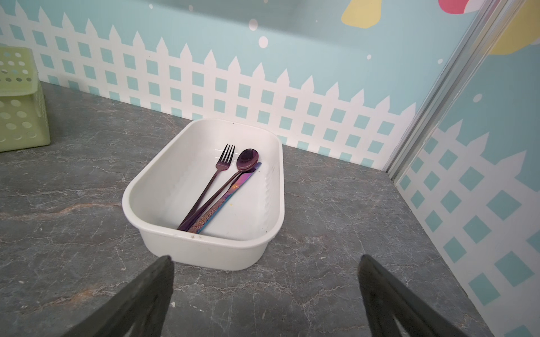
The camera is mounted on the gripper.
fingertip approach distance the knife: 12.5 cm
side shift to align with the white tray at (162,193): 13.1 cm left
the knife L/R of the jaws: left
claw tip to the dark purplish fork distance: 27.2 cm
the white tray along-axis offset from the fingertips: 14.3 cm
